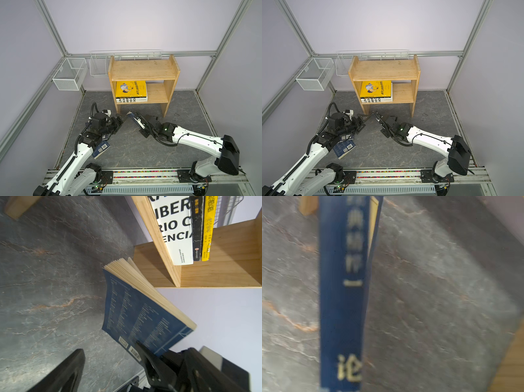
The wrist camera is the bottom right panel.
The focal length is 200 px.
Q1. Of the surface at x=298, y=228 and the surface at x=432, y=315, which one is farther from the camera?
A1. surface at x=432, y=315

Q2. depth from camera for the surface at x=423, y=373
Answer in cm. Digits only.
A2. 31.1

Q3. What's the distance to the surface at x=294, y=212 from the camera position in cm? Digits only.
A3. 29.0

